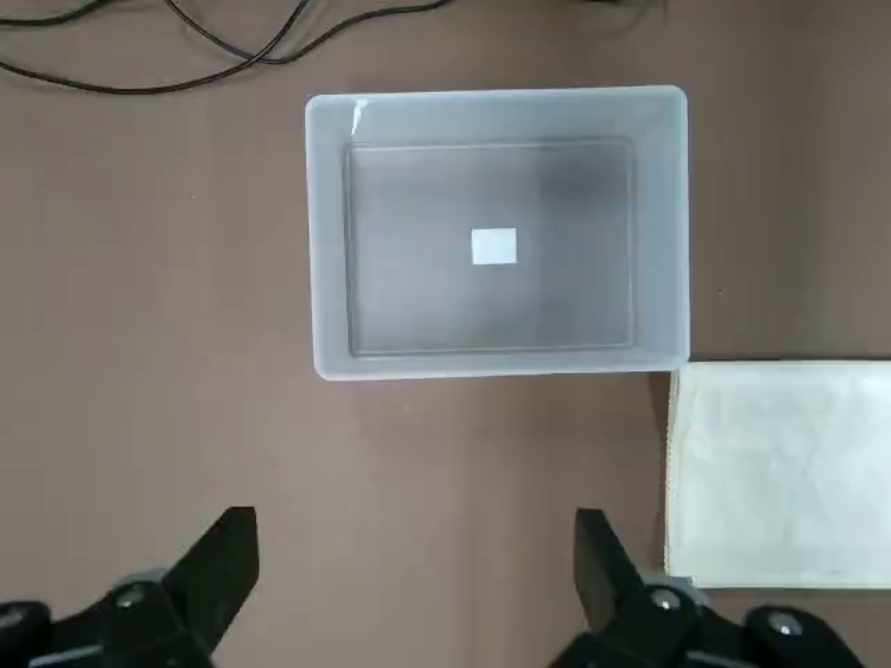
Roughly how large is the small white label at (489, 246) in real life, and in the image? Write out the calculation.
Real size ≈ 4.5 cm
Endpoints: (472, 246), (515, 246)
Size in the image = 515 - 472 = 43 px
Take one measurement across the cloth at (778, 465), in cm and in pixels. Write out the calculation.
Real size ≈ 23.8 cm
Endpoints: (778, 362), (778, 586)
Size in the image = 586 - 362 = 224 px
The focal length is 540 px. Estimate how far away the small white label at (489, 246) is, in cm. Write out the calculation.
Depth = focal length × real size / size in the image = 540 × 4.5 / 43 = 56.5 cm
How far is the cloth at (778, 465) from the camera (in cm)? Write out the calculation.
Depth = focal length × real size / size in the image = 540 × 23.8 / 224 = 57.4 cm
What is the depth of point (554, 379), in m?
0.565
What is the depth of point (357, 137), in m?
0.537
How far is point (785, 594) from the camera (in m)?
0.573
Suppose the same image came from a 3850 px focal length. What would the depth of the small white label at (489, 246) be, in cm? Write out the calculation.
Depth = focal length × real size / size in the image = 3850 × 4.5 / 43 = 402.9 cm
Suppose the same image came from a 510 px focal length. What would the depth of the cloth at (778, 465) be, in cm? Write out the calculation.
Depth = focal length × real size / size in the image = 510 × 23.8 / 224 = 54.2 cm
